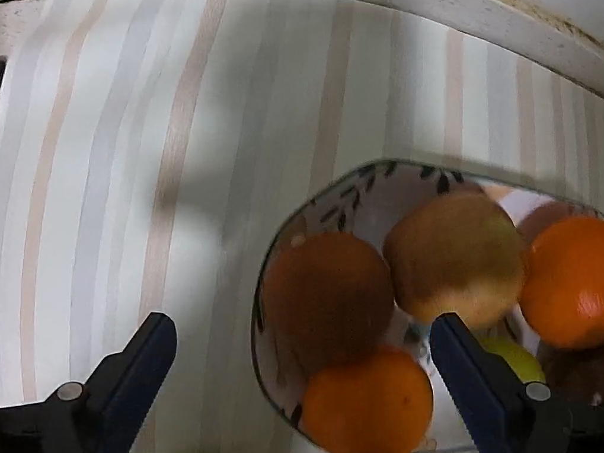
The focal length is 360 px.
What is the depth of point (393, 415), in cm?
13.5
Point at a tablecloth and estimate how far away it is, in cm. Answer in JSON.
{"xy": [121, 169], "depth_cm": 18.8}
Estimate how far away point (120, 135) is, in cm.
18.9
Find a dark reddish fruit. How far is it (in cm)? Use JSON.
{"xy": [325, 300], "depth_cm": 13.3}
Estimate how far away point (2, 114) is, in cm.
17.8
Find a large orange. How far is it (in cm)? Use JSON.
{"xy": [580, 282], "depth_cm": 14.0}
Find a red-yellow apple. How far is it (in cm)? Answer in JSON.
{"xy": [456, 258], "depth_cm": 13.9}
